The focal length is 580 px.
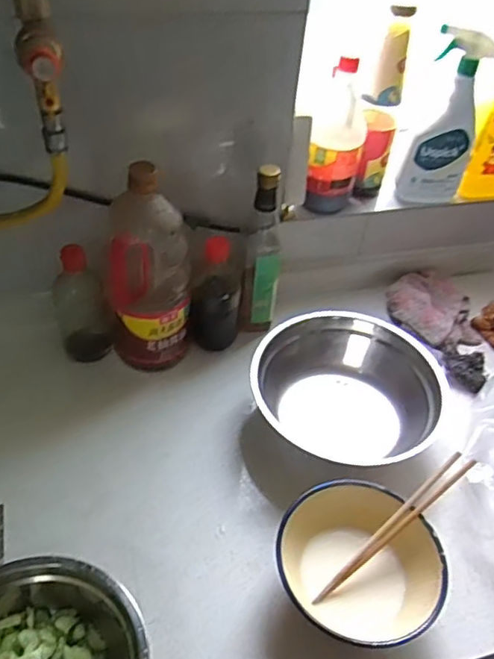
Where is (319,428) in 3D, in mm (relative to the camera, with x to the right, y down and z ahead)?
(104, 144, 828)

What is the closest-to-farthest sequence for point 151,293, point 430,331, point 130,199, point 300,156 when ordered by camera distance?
point 130,199 → point 151,293 → point 300,156 → point 430,331

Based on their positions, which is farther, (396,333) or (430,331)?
(430,331)

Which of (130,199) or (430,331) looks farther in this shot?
(430,331)

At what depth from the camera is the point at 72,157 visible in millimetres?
783

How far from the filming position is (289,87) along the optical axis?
0.76 metres

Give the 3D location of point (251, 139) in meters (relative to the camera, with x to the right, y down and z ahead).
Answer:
(0.006, -0.252, 0.795)

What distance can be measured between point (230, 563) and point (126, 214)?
424mm

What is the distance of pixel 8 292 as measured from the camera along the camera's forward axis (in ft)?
2.73

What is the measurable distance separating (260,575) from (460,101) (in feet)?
2.38

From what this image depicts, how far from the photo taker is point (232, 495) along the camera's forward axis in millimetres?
706

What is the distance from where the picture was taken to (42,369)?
0.86 metres

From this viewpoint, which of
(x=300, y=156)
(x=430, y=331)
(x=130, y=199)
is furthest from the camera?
(x=430, y=331)

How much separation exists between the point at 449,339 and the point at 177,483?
0.49 m

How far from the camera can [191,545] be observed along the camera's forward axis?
659 millimetres

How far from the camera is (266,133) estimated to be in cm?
78.9

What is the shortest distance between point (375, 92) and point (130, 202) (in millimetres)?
414

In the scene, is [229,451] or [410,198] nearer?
[229,451]

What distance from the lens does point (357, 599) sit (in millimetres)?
604

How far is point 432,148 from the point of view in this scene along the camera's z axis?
0.92 meters

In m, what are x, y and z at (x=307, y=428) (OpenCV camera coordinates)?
(0.087, 0.142, 0.824)

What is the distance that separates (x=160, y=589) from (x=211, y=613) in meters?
0.06

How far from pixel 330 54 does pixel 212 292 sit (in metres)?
0.38
